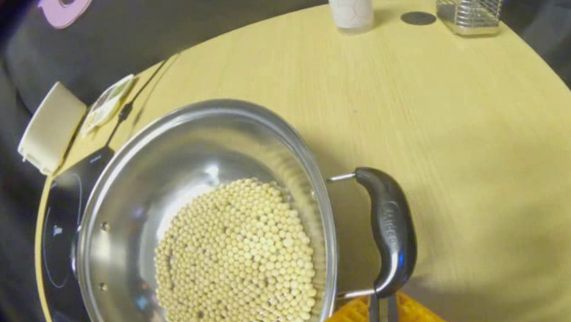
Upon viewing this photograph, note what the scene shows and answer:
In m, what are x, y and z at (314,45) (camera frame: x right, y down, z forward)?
(0.031, -0.198, 0.387)

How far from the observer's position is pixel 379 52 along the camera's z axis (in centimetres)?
32.7

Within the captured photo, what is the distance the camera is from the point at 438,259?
16.7cm

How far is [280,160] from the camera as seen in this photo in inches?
8.38

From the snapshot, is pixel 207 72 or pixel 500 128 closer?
pixel 500 128

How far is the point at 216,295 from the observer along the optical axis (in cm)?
21.9

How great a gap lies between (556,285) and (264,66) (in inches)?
18.06

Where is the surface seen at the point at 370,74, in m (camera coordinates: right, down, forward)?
(0.095, -0.120, 0.306)

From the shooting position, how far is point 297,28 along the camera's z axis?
1.464ft

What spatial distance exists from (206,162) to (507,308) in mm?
306

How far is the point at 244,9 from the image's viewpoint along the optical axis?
1.640 feet

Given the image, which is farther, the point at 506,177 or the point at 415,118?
the point at 415,118

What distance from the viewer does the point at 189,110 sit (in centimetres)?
24.7

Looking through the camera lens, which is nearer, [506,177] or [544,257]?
[544,257]

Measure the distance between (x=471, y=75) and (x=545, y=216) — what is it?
203 mm

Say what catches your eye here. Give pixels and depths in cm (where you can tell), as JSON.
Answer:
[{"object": "yellow table", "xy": [503, 153], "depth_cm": 19.0}, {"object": "black induction cooktop", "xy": [60, 247]}, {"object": "steel pot", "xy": [125, 213]}, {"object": "dark cap", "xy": [417, 17], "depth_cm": 35.9}, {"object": "wire holder", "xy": [467, 2]}]

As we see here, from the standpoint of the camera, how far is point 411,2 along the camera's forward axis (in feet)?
1.313

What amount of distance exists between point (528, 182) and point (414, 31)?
302 mm
